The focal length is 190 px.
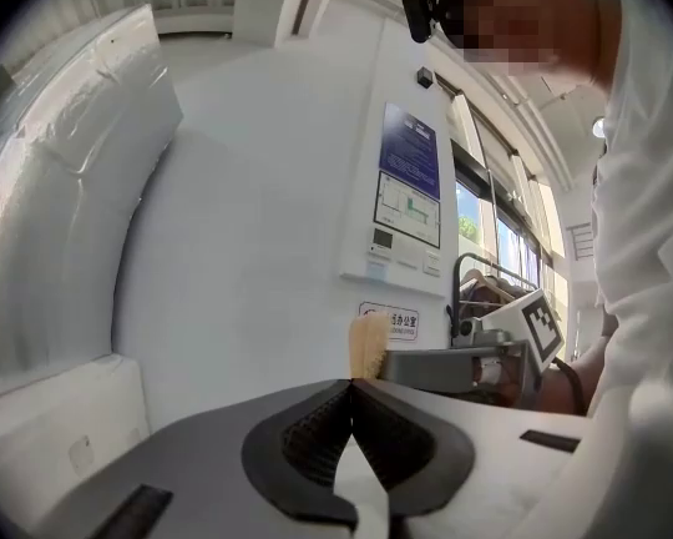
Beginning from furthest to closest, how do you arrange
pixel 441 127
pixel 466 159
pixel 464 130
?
pixel 464 130, pixel 466 159, pixel 441 127

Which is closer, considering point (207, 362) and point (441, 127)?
point (207, 362)

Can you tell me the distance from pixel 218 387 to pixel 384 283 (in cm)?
55.7

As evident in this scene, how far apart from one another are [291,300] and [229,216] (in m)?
0.282

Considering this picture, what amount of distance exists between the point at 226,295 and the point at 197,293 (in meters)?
0.074

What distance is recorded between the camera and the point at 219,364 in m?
0.405

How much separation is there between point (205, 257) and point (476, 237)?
1.887m

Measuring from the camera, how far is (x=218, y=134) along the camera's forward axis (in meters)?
0.483

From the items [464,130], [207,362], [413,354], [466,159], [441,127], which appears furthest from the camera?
[464,130]

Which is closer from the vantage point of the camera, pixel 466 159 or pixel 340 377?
pixel 340 377

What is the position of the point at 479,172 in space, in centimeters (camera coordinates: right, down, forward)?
(133.6, -95.6, 141.4)

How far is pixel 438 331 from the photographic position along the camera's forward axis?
0.637 metres

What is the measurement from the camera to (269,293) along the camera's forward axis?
0.481 m

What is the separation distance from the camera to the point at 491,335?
14.6 centimetres

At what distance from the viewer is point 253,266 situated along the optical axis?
47.6cm

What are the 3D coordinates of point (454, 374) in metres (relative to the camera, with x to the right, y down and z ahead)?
(0.093, 0.083, 0.118)

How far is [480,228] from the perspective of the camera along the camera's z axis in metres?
1.471

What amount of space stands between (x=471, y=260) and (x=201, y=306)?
3.467ft

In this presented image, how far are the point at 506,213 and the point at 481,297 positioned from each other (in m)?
1.712

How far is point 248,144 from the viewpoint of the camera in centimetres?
51.1

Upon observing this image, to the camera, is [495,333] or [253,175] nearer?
[495,333]

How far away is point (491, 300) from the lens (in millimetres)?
666

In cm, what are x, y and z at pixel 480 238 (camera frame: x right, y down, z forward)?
(131.7, -30.6, 144.8)
